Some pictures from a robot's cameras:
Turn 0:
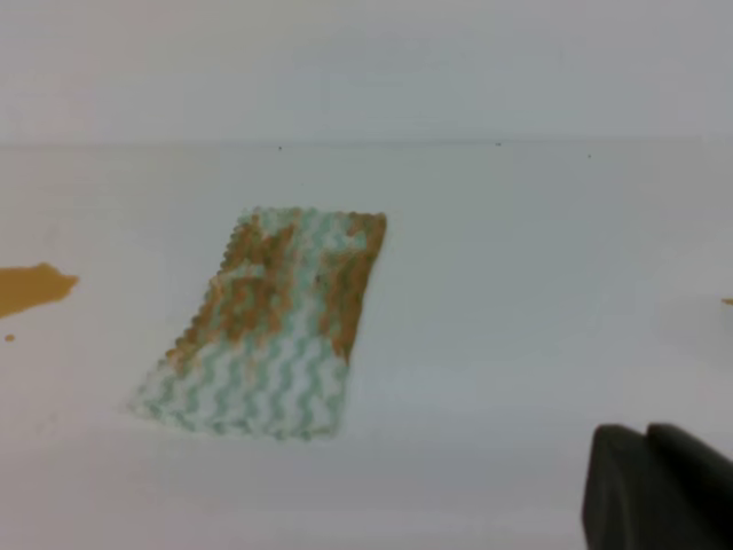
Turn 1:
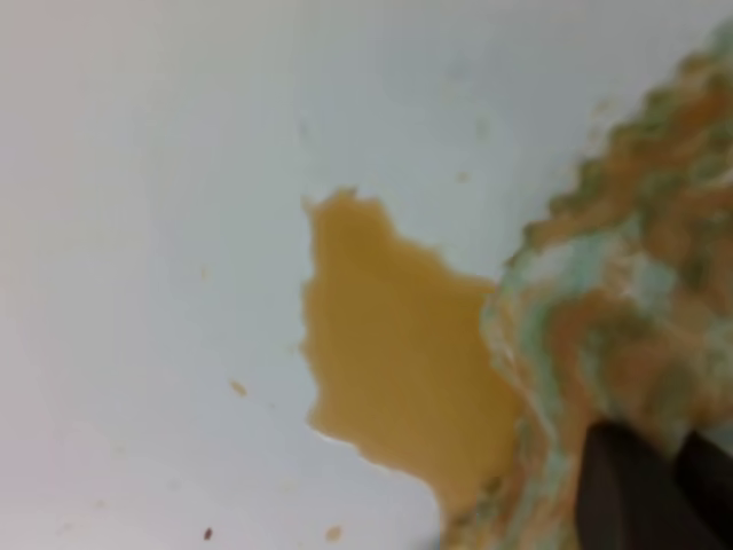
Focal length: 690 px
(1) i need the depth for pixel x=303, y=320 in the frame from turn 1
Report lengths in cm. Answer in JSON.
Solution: {"result_cm": 17.5}
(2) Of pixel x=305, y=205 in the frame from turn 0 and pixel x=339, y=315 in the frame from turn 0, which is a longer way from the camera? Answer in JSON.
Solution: {"result": "pixel x=305, y=205 in the frame from turn 0"}
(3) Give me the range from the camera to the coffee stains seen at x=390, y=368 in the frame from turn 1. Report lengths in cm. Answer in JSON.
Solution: {"result_cm": 17.1}
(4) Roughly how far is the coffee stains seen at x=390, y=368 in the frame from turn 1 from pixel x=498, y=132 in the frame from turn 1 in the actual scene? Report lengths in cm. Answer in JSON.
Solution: {"result_cm": 6.2}
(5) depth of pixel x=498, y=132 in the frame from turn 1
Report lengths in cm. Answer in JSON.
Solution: {"result_cm": 16.5}
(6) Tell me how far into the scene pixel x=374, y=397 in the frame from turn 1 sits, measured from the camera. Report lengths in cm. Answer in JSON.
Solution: {"result_cm": 17.2}
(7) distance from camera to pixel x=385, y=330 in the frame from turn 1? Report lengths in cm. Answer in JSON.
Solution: {"result_cm": 17.1}
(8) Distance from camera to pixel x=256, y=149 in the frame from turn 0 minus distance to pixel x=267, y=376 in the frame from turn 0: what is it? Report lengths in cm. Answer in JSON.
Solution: {"result_cm": 21.5}
